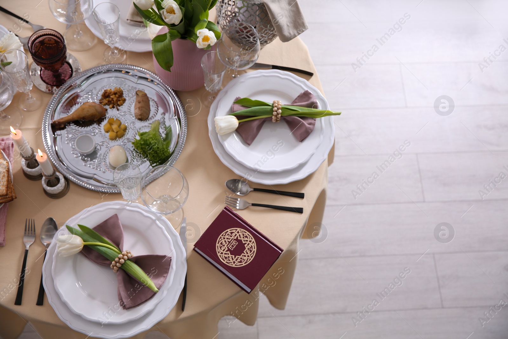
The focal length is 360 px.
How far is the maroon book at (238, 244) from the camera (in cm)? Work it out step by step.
Edges: (209, 225), (268, 271)
Actual size across the view ≈ 22.7 cm
Size in pixels = sqrt((268 - 209)^2 + (271 - 225)^2) = 75 px
Depth = focal length * actual size / size in pixels = 360 * 22.7 / 75 = 109.0 cm
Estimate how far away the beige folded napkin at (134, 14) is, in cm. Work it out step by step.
Edges: (130, 4), (143, 25)
Actual size across the view ≈ 9.3 cm
Size in pixels = sqrt((143 - 130)^2 + (25 - 4)^2) = 25 px
Depth = focal length * actual size / size in pixels = 360 * 9.3 / 25 = 133.9 cm
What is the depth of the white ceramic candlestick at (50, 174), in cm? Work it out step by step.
Edges: (35, 156), (66, 193)
Actual size across the view ≈ 15.3 cm
Size in pixels = sqrt((66 - 35)^2 + (193 - 156)^2) = 48 px
Depth = focal length * actual size / size in pixels = 360 * 15.3 / 48 = 114.8 cm
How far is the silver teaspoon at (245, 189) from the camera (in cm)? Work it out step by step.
Edges: (225, 181), (303, 198)
Actual size across the view ≈ 26.9 cm
Size in pixels = sqrt((303 - 225)^2 + (198 - 181)^2) = 80 px
Depth = focal length * actual size / size in pixels = 360 * 26.9 / 80 = 121.0 cm
